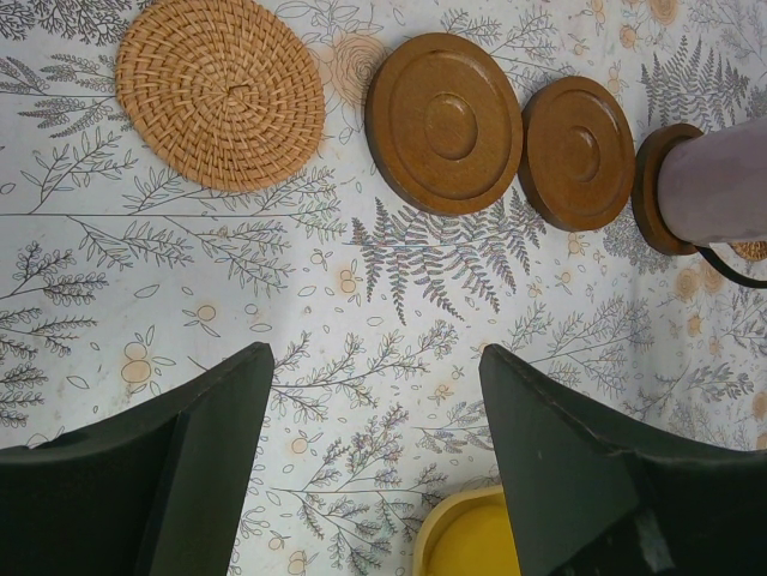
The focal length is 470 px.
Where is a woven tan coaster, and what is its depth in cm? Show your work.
Pixel: (222, 90)
Endpoints: (116, 96), (324, 96)
Size in pixels = 324 - 116 = 208 px
True size ≈ 10.0 cm
Depth = focal length · true size / size in pixels = 470 · 10.0 / 208 = 22.6 cm
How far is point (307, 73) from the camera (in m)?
0.249
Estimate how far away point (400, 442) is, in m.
0.288
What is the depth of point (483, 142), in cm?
29.6
